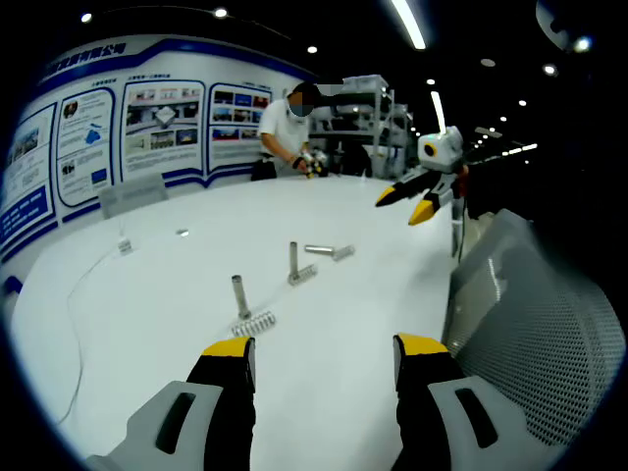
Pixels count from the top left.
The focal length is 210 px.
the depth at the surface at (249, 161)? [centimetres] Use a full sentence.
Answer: The camera is separated from the surface at (249, 161) by 244.2 centimetres.
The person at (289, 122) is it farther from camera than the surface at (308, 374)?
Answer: Yes
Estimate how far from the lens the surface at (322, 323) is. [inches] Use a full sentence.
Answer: From where the picture was taken, the surface at (322, 323) is about 9.4 inches away.
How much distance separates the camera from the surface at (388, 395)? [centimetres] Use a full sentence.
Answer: From the viewpoint of this photo, the surface at (388, 395) is 14.6 centimetres away.
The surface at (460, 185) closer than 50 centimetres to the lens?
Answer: Yes
